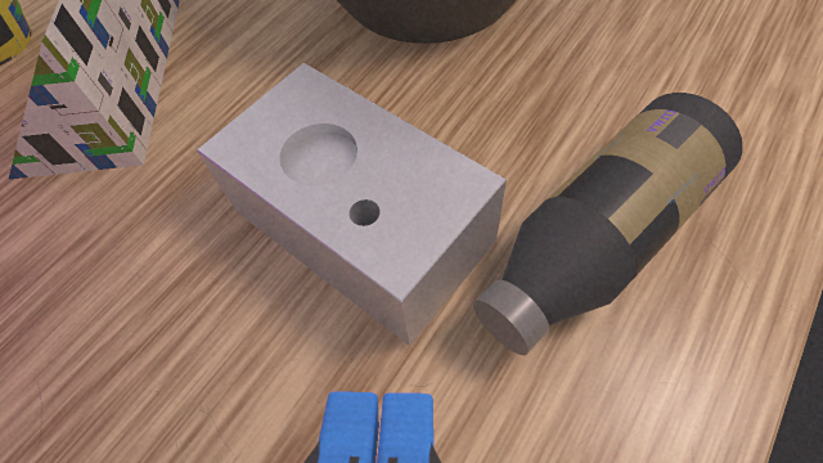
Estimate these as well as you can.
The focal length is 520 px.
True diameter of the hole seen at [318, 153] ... 35 mm
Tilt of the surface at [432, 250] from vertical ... 89 deg
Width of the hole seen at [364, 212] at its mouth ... 13 mm
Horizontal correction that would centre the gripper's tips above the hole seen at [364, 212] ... 92 mm
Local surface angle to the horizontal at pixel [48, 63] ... 90 deg
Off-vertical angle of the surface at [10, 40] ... 15 deg
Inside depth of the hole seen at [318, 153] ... 6 mm
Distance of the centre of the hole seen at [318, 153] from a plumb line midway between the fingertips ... 128 mm
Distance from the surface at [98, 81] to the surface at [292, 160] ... 119 mm
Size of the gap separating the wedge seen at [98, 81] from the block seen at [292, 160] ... 71 mm
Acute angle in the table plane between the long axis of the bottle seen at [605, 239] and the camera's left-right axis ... 44 deg
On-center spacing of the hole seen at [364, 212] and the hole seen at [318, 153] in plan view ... 39 mm
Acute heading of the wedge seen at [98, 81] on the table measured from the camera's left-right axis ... 85 deg
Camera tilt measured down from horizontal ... 60 deg
